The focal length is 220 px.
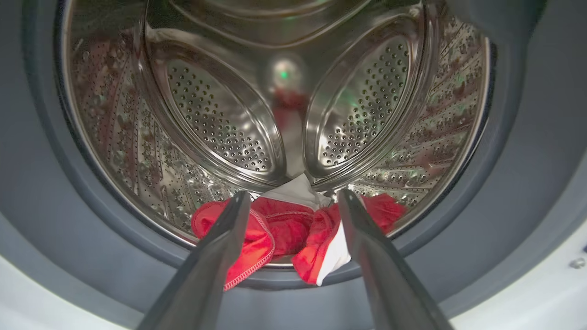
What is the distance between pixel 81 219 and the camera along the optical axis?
0.573 feet

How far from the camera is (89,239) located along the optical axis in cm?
17.4

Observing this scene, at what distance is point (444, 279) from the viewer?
157 millimetres

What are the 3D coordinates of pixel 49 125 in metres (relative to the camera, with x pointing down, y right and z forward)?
(-0.040, -0.186, 0.157)

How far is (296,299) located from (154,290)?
0.416 feet

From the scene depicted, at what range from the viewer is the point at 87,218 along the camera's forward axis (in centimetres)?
18.0

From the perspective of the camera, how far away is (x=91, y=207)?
7.37 inches

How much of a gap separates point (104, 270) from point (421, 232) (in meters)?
0.26

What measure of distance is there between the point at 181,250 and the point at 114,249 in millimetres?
60

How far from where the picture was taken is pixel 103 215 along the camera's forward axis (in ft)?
0.64

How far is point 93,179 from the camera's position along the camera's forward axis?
19.7 centimetres

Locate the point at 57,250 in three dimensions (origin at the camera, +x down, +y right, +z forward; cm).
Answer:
(5.1, -16.6, 14.7)

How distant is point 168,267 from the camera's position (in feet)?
0.69

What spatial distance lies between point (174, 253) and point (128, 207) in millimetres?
66

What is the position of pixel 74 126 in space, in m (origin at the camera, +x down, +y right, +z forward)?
(-0.045, -0.192, 0.185)

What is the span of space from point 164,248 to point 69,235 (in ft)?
0.26

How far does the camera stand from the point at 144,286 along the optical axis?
7.31 inches
